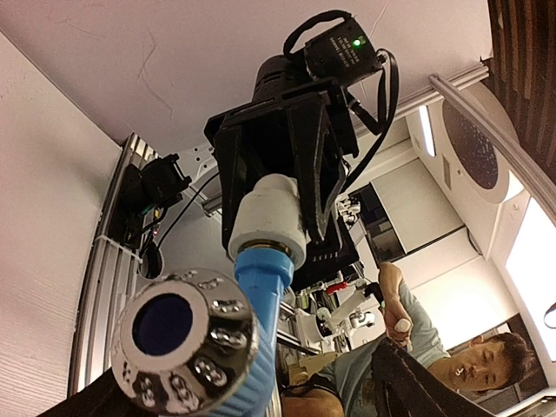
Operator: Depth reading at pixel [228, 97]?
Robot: 62.3 centimeters
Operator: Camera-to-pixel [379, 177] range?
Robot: 555.2 centimeters
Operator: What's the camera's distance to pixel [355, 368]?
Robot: 93.6 centimeters
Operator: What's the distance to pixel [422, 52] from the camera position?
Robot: 57.5 centimeters
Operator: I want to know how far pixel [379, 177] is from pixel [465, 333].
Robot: 331.2 centimeters
